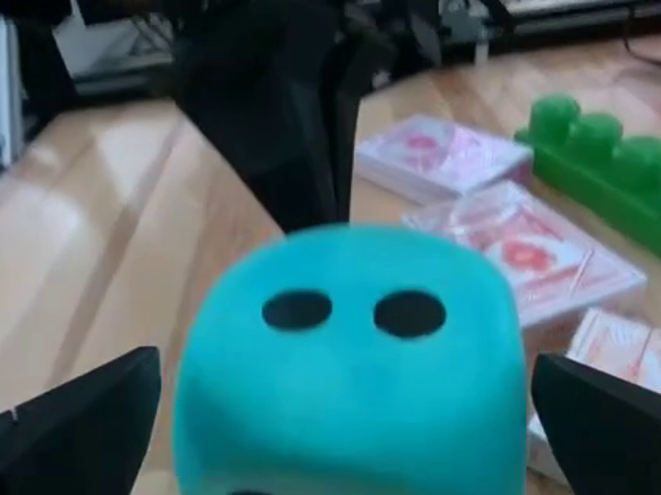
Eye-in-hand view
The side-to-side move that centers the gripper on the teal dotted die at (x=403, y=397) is 1.0 centimetres right.
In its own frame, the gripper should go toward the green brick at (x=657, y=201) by 15.4 centimetres right and 1.0 centimetres up.
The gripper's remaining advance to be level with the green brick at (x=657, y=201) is 13.7 centimetres.
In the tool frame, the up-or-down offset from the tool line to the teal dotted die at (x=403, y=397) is 0.1 centimetres down.
